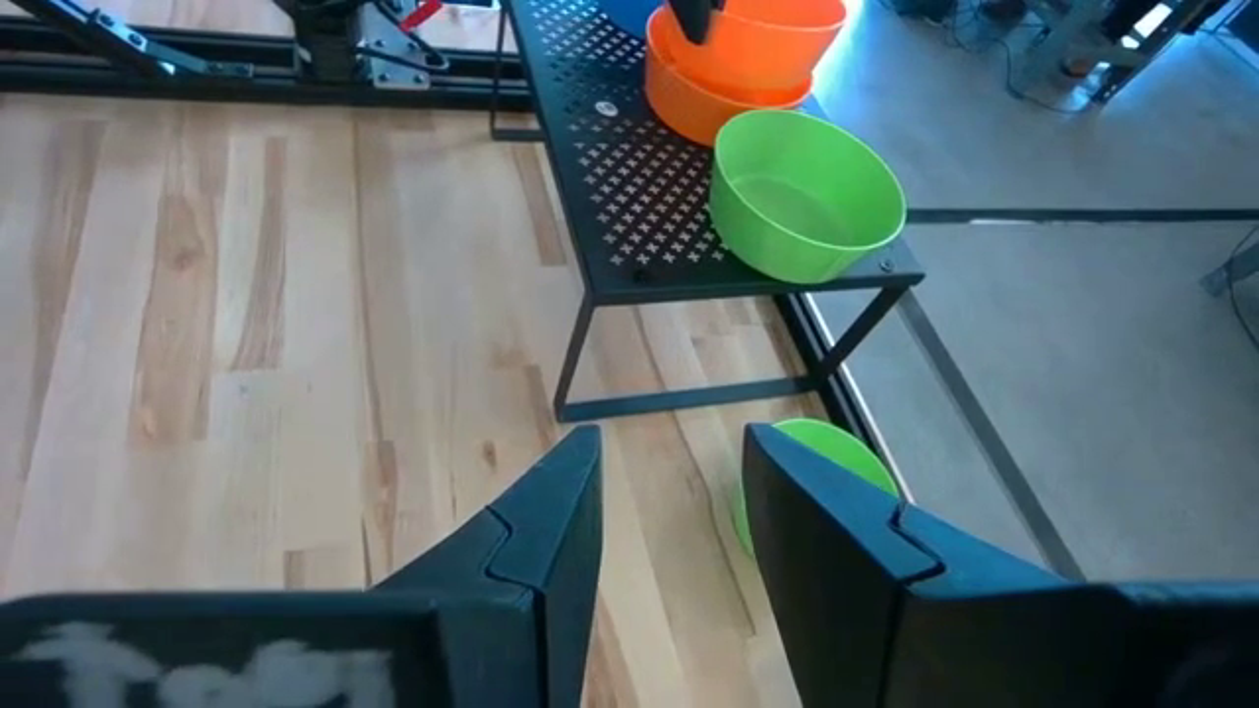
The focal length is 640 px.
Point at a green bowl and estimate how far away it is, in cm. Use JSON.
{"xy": [807, 195], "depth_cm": 42.7}
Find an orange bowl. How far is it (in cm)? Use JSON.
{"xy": [772, 36], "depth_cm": 36.5}
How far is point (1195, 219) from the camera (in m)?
2.706
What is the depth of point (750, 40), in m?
0.368
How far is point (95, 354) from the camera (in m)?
0.408
